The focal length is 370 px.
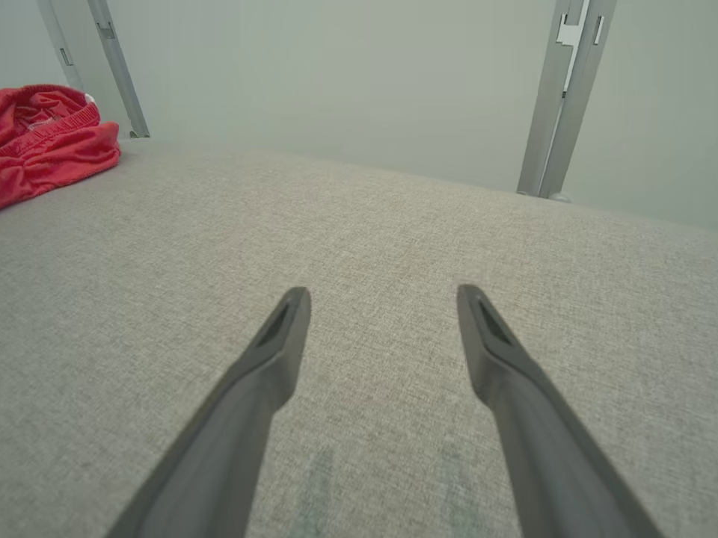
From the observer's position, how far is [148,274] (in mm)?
239

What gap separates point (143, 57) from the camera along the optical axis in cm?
88.6

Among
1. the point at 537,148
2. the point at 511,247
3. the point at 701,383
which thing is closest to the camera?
the point at 701,383

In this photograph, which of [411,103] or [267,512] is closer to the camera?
[267,512]

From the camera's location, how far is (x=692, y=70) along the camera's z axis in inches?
17.88

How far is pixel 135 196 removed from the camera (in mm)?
341

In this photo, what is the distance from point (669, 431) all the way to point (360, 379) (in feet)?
0.42

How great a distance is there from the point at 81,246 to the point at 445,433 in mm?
285

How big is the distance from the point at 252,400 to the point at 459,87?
2.119 feet

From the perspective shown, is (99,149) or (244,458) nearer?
(244,458)

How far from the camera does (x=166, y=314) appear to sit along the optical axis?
208mm

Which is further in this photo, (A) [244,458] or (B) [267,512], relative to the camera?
(B) [267,512]

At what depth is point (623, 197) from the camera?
0.58 meters

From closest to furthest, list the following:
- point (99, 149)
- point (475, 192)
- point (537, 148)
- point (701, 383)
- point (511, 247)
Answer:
point (701, 383), point (511, 247), point (475, 192), point (99, 149), point (537, 148)

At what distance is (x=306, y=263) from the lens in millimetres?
239

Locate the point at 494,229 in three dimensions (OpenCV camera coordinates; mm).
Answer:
(102, -29, 273)

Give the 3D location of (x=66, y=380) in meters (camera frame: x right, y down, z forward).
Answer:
(-0.142, 0.054, 0.177)

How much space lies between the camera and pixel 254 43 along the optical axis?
28.70 inches

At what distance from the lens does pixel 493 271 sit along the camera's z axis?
0.23 metres

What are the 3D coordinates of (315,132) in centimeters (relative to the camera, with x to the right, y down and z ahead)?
(-9.1, -28.7, 77.5)

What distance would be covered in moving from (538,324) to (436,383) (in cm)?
6.8

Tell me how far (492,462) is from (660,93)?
23.62 inches

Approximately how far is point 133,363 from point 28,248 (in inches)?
7.06
